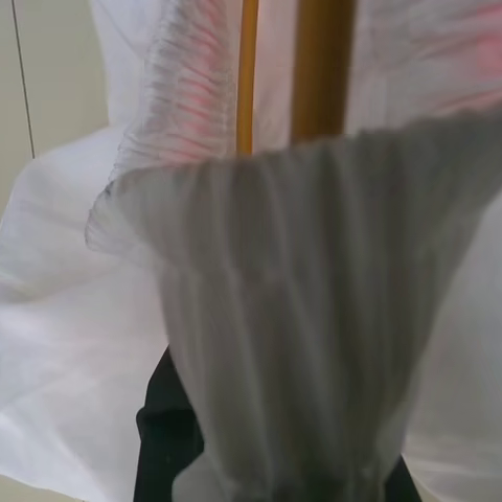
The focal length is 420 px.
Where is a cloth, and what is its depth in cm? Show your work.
Location: (305, 261)
Endpoints: (319, 142), (390, 471)
Size in pixels = √((390 - 319)² + (471 - 142)²) = 337 px
Actual size ≈ 5.7 cm
Depth = focal length · actual size / size in pixels = 420 · 5.7 / 337 = 7.1 cm
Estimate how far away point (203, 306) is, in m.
0.074
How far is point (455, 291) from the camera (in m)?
0.114
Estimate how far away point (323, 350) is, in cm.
6.6
